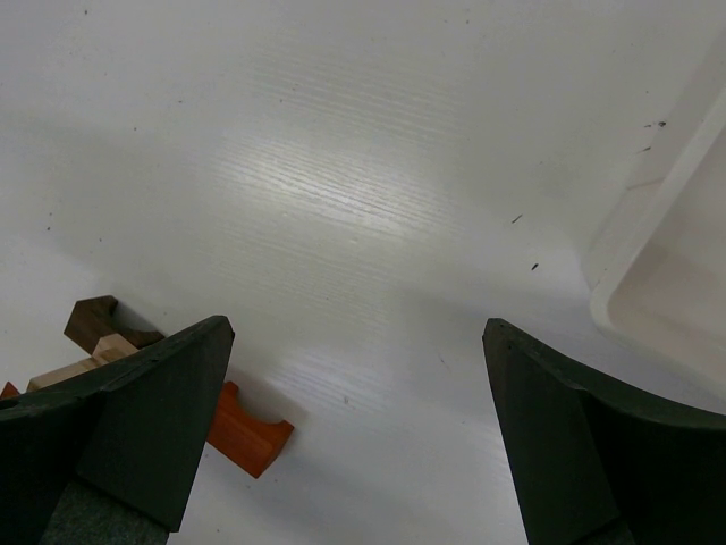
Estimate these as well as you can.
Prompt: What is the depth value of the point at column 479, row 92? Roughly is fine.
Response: 0.26 m

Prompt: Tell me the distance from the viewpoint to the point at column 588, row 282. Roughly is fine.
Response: 0.25 m

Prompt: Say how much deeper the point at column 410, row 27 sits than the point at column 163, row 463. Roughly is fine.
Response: 0.16 m

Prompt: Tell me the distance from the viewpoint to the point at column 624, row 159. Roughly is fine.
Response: 0.24 m

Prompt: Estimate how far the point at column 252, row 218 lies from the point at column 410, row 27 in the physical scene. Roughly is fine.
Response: 0.16 m

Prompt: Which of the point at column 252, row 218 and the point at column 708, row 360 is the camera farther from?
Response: The point at column 252, row 218

